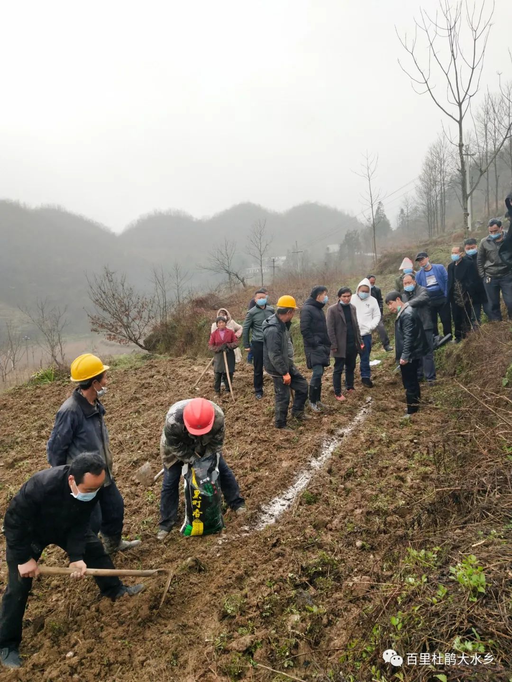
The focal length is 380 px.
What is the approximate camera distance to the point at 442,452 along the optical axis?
3.85 metres

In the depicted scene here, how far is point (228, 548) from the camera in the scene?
3291 millimetres

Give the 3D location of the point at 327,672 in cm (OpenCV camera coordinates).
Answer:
(39, 179, 203)

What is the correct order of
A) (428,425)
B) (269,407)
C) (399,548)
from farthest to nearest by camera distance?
(269,407)
(428,425)
(399,548)

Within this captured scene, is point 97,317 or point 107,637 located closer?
point 107,637

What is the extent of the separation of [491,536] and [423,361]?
414 centimetres

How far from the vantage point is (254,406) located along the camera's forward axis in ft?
22.0

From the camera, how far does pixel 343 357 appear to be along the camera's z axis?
623 cm

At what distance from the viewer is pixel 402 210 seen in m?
57.9

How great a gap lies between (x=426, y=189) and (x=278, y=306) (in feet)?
126

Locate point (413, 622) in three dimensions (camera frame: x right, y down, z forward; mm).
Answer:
(811, 1451, 1934)

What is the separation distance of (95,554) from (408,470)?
3044mm

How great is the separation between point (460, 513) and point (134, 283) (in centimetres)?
6784

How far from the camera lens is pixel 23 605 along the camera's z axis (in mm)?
2549

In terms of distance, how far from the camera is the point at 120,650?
2506 millimetres

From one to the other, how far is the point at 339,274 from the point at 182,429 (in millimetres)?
24844

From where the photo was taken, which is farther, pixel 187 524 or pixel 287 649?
pixel 187 524

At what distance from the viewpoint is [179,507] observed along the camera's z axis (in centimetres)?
396

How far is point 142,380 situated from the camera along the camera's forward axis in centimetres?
1000

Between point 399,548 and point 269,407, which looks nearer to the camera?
point 399,548

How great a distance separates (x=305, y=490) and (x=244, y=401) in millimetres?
3392

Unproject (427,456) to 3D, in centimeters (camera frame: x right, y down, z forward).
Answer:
(188, 126, 412)

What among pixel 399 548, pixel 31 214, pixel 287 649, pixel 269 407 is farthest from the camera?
pixel 31 214
